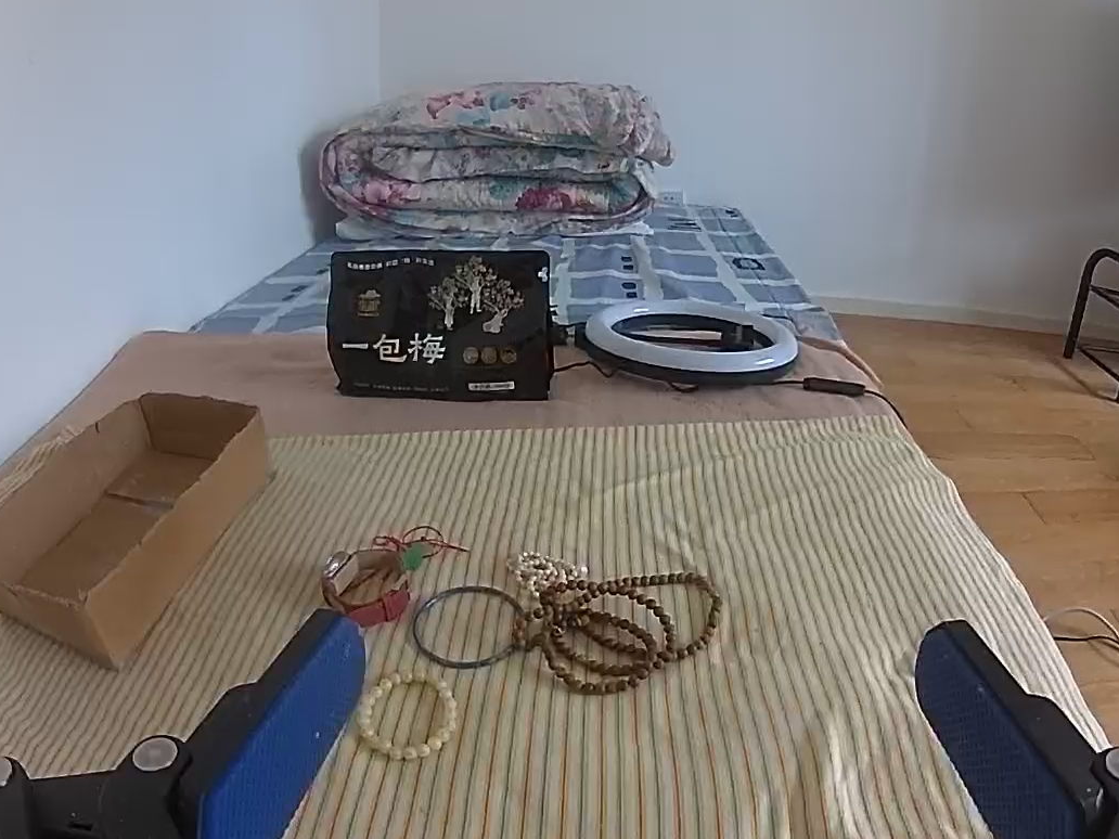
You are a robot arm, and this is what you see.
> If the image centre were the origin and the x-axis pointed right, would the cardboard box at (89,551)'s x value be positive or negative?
negative
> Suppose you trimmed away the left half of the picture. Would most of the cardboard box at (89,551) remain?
no
